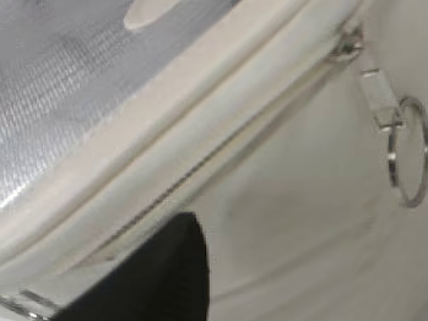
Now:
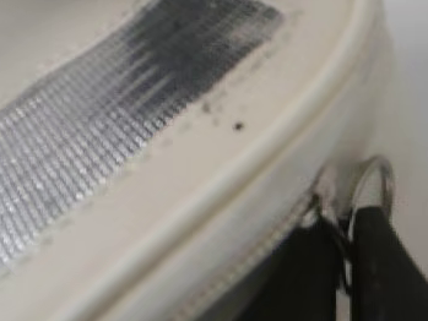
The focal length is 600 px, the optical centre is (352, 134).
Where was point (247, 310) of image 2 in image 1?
on the gripper
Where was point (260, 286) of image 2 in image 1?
on the gripper
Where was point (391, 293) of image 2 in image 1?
on the gripper
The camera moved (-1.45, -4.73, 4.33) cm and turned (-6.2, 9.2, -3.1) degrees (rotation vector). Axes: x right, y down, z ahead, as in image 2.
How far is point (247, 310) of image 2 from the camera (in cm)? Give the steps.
Same point in image 1: it moves with the camera, so can't triangulate
Estimated depth: about 8.4 cm
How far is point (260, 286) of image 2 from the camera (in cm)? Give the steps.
Same point in image 1: it moves with the camera, so can't triangulate
Estimated depth: about 8.9 cm
